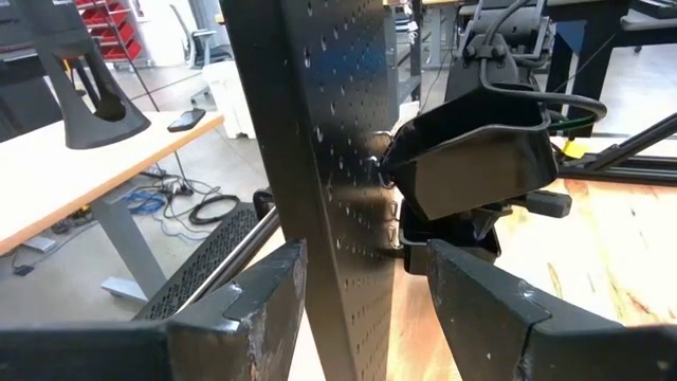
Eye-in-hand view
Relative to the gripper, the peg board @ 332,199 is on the left.
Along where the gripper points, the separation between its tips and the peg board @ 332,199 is 4.4 cm.
